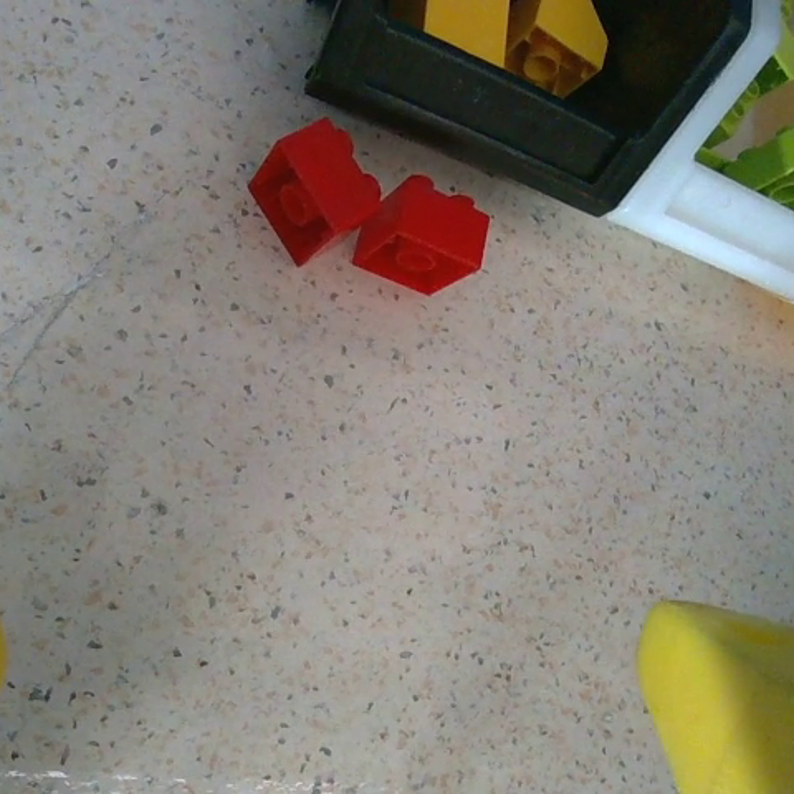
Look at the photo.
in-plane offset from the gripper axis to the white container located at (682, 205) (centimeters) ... right: 13.1 / up: 2.9
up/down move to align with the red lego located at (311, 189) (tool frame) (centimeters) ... up: 4.2
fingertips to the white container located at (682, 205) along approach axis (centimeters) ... 17.3
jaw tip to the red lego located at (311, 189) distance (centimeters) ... 13.1
